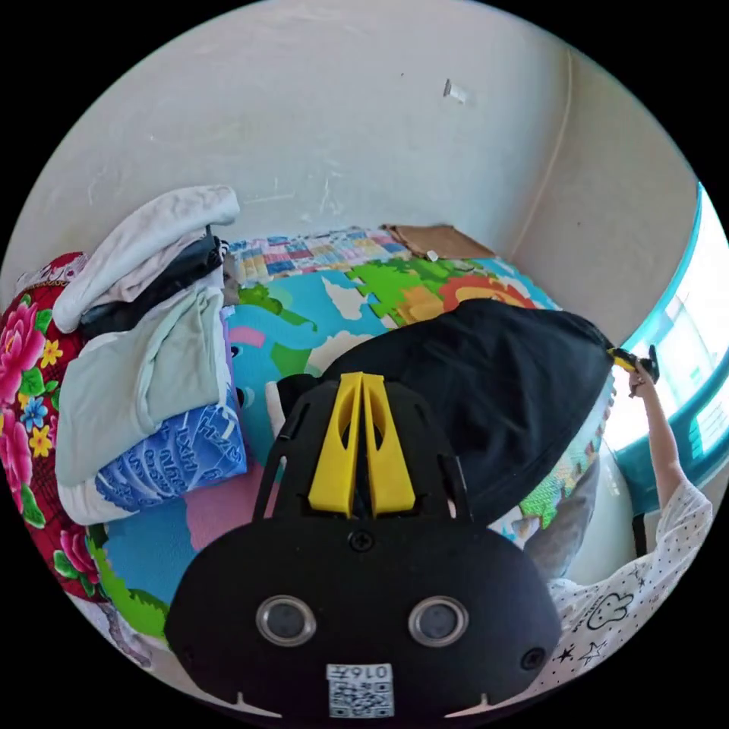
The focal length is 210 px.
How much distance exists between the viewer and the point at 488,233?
3.618 ft

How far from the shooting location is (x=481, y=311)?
0.42 metres

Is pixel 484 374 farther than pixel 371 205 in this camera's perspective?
No

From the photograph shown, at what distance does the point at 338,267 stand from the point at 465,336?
40.7 centimetres

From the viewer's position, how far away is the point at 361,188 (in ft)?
2.15

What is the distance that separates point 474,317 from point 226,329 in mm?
516

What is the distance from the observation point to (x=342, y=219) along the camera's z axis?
0.74m

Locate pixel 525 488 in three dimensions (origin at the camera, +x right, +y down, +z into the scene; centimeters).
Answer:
(23.5, 17.3, 23.3)

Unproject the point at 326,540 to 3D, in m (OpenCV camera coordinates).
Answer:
(-0.010, 0.044, 0.045)

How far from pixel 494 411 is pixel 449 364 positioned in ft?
0.36

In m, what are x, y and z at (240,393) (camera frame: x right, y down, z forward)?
(-0.208, 0.038, 0.317)

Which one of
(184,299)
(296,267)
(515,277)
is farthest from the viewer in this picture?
(515,277)

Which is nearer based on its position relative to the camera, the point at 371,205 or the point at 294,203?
the point at 294,203

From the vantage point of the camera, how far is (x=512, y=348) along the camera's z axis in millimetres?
388

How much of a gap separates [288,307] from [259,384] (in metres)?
0.20

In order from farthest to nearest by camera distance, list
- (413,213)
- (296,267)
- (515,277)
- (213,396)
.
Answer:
(413,213) → (515,277) → (296,267) → (213,396)

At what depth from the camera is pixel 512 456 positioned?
261 mm

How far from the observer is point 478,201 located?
0.87m

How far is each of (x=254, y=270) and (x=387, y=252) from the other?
440 millimetres

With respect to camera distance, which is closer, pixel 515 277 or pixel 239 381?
pixel 239 381

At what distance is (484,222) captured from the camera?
1.02m

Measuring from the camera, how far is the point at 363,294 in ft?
1.64

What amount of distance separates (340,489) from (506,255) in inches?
77.88
